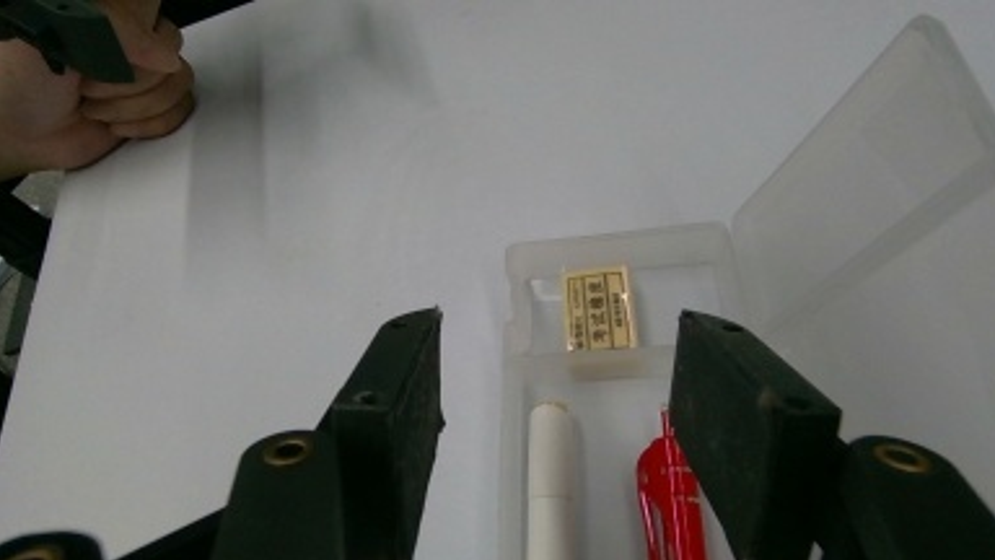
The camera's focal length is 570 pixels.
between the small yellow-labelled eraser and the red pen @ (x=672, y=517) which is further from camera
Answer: the small yellow-labelled eraser
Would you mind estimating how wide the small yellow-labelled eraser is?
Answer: about 2.0 cm
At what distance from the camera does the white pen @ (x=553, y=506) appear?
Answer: about 15.4 cm
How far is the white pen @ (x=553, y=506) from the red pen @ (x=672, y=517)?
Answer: about 3.1 cm
